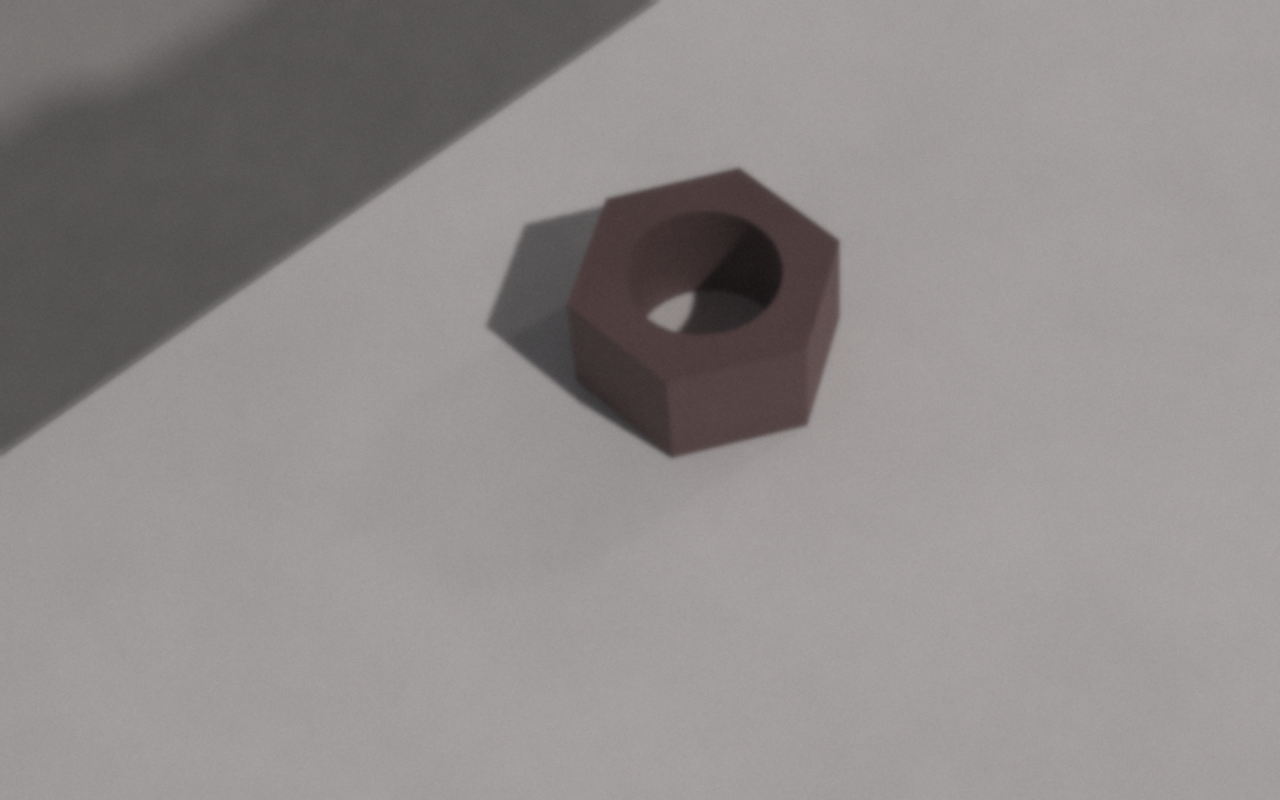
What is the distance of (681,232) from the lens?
475 millimetres

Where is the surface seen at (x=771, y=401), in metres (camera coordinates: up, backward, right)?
(0.000, -0.462, 0.021)

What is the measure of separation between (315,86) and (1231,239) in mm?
1149

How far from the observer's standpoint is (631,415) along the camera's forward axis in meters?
0.470

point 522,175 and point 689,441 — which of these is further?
point 522,175

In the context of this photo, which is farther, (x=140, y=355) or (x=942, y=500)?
(x=140, y=355)

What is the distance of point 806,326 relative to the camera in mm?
457

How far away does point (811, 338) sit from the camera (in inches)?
17.99

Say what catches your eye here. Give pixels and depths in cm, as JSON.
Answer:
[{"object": "nut", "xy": [697, 255], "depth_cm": 48.0}]

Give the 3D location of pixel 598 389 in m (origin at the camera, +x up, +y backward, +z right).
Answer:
(0.002, -0.473, -0.007)

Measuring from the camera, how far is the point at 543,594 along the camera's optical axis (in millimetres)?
454

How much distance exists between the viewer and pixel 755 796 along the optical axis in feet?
1.417

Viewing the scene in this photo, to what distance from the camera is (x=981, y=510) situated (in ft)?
1.507

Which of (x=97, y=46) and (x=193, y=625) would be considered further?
(x=97, y=46)

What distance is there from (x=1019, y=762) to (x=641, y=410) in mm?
82

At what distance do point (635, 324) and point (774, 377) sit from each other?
0.076 feet

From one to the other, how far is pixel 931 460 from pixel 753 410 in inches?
1.15

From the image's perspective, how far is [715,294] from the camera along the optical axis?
0.487 m
